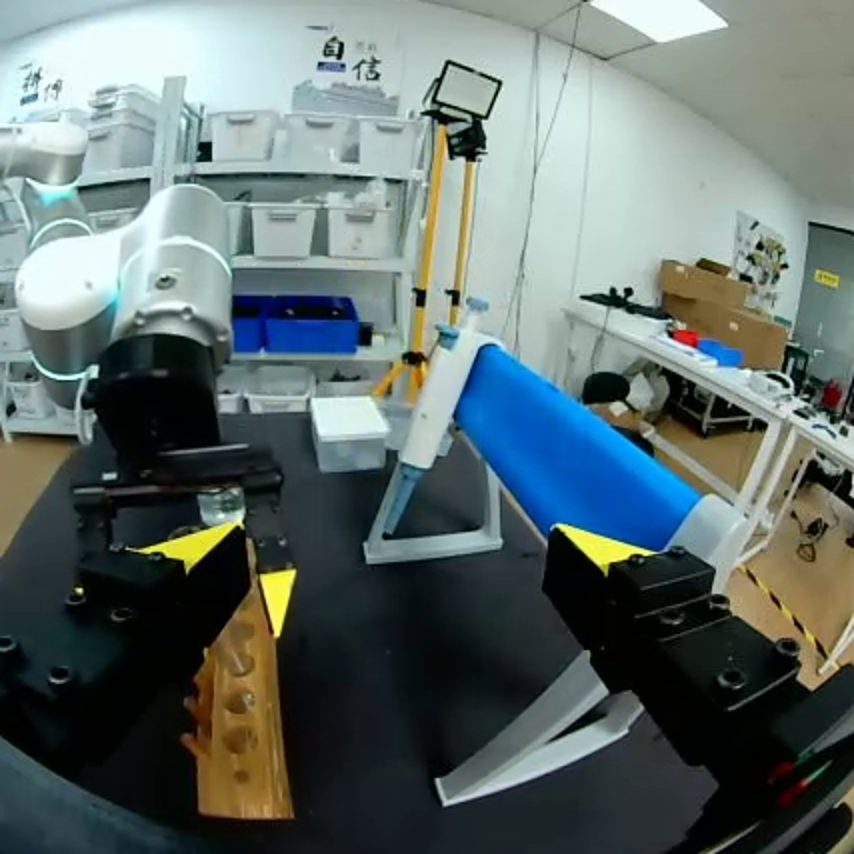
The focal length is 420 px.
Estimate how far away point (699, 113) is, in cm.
238.4
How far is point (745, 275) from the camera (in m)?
3.07
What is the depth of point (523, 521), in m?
0.53
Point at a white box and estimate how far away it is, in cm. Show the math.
Location: (349, 429)
Endpoints: (312, 435), (386, 432)
Size in pixels = √((386 - 312)² + (435 - 432)²) = 74 px
Real size ≈ 10.7 cm
Distance = focal length · real size / size in pixels = 420 · 10.7 / 74 = 60.7 cm
